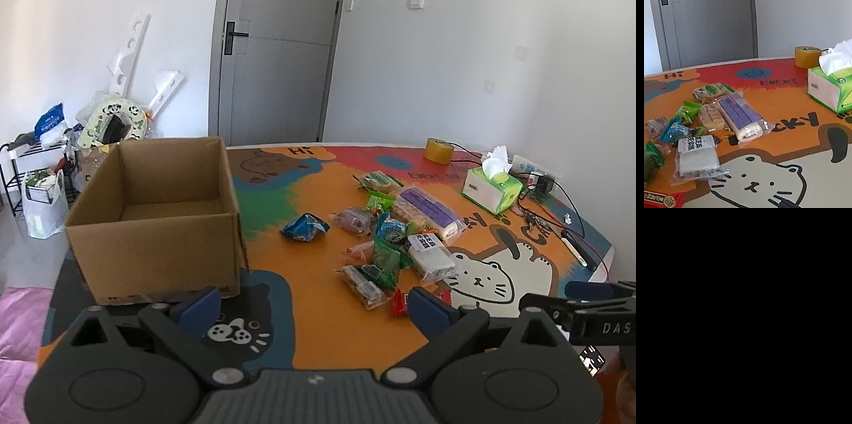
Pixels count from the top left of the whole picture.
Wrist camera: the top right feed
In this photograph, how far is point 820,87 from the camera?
1.570ft

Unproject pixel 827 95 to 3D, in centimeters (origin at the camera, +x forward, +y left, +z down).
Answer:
(46.6, -15.8, -2.2)

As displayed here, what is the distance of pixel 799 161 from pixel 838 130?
0.118m

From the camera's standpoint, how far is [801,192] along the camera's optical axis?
11.14 inches

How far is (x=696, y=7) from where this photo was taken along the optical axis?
195.9 centimetres

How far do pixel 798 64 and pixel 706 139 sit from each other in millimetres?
470

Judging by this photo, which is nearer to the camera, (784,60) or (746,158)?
(746,158)

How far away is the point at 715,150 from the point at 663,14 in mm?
1892

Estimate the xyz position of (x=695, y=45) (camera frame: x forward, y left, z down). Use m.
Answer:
(2.097, 0.445, -0.528)

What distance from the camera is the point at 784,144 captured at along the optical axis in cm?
37.2

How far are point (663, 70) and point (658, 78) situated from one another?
4.920ft

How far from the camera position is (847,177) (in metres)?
0.303

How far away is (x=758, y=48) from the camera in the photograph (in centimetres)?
225.0

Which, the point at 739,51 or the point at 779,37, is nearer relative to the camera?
the point at 779,37

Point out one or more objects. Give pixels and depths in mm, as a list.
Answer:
- green tissue box (842,87): 429 mm
- red packet (655,199): 242 mm

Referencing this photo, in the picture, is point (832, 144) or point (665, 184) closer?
point (665, 184)

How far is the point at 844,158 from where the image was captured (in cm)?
34.0

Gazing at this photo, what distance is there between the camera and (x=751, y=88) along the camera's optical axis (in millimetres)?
565
